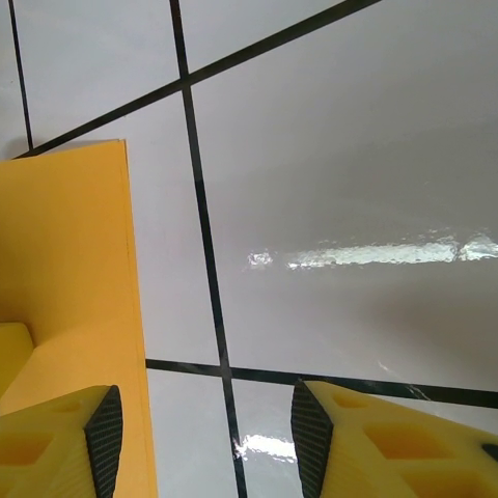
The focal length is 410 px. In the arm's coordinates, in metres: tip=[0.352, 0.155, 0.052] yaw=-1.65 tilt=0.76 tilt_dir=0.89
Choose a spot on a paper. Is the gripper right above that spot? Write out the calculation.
Paper: at (64, 260)
Where the gripper would land: (290, 357)
Error right in the image ≈ -0.106 m
Error up in the image ≈ 0.027 m
Image right, in the arm's axes = (cos(yaw), sin(yaw)) = (cos(-1.65), sin(-1.65)) = (-0.079, -0.997)
Image up, in the arm's axes = (-sin(yaw), cos(yaw)) = (0.997, -0.079)
Move = error right × image right + error up × image up = -0.106 × (-0.079, -0.997) + 0.027 × (0.997, -0.079) = (0.035, 0.104) m
New position = tip + move = (0.352, 0.155) + (0.035, 0.104) = (0.387, 0.259) m
Distance to move = √(0.035² + 0.104²) = 0.110 m
Lined up (within 0.02 m)? 0.110 ≥ 0.02, so no
